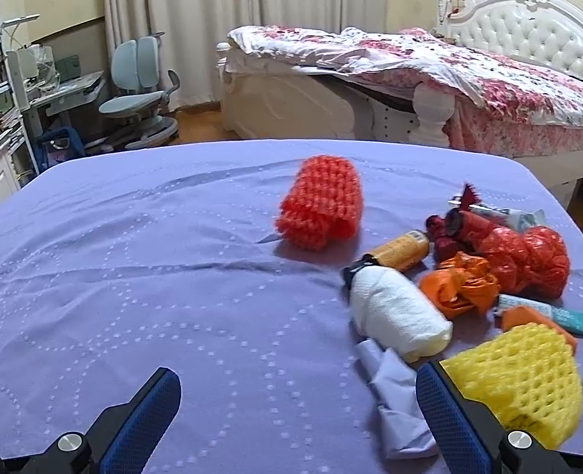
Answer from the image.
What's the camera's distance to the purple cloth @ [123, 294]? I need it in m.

I'd estimate 0.233 metres.

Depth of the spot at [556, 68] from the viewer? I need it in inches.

65.1 inches, roughly.

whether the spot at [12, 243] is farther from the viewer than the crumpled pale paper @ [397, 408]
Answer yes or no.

Yes.

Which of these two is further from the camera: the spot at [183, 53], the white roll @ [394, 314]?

That would be the spot at [183, 53].

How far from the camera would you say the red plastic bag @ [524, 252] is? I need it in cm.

About 20.3 centimetres.

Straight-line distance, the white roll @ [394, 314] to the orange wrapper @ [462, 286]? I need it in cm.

I'd say 5.0 centimetres.

